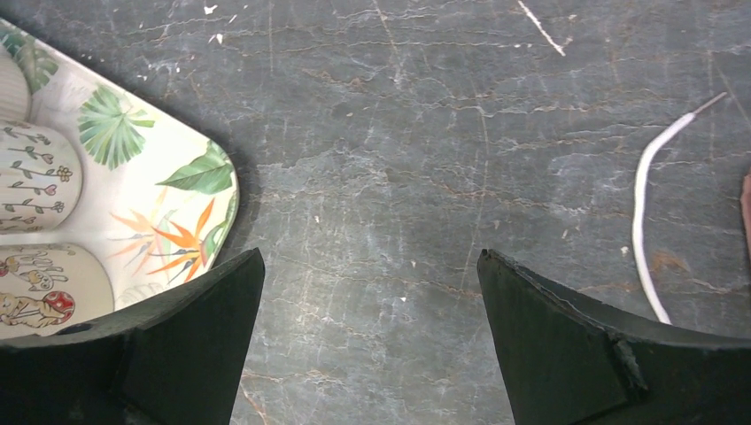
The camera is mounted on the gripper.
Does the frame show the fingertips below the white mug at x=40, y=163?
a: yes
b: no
a
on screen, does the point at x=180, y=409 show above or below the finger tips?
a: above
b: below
b
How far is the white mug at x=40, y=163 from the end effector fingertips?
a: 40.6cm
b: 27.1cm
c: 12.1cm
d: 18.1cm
b
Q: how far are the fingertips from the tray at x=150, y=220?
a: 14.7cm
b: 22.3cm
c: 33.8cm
b
